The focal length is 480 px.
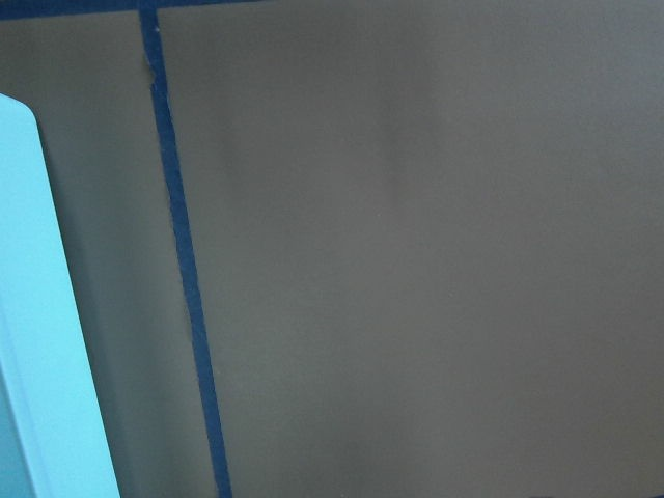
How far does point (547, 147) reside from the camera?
1.036ft

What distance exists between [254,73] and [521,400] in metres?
0.288

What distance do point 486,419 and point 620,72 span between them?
25.4 centimetres

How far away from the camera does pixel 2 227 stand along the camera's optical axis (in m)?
0.212

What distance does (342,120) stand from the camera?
0.297 m

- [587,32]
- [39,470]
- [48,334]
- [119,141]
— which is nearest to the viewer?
[39,470]

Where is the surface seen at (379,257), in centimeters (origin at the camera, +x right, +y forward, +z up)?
(3.0, 31.5, -0.7)

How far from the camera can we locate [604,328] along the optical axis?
34.4 cm

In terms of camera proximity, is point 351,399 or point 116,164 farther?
point 351,399

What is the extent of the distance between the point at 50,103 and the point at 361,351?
0.243 m

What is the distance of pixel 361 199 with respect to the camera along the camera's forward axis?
0.307 metres

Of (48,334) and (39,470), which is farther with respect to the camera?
(48,334)

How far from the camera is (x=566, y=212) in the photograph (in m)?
0.325

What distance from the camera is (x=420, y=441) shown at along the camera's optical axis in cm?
34.2

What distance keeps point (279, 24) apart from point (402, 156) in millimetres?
108

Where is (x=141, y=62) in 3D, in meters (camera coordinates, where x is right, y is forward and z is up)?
(-0.111, 0.278, 0.107)

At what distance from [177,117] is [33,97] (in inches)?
3.18

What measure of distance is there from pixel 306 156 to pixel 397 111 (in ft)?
0.209

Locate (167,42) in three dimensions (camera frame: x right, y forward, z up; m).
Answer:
(-0.096, 0.278, 0.119)

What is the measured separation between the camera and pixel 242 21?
0.281 m

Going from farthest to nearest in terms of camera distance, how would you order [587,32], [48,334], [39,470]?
1. [587,32]
2. [48,334]
3. [39,470]

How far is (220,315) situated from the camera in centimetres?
31.0

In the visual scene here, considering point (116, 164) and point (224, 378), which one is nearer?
point (116, 164)
